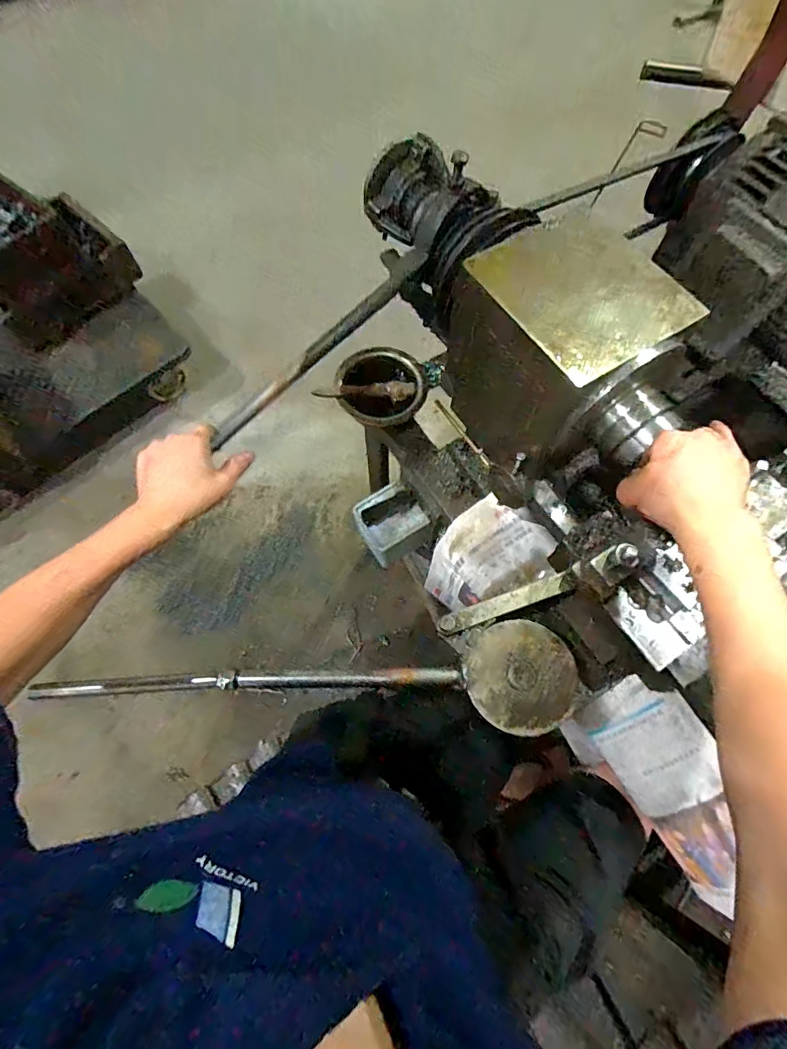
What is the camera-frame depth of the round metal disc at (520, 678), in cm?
43.0
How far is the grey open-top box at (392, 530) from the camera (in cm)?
72.6
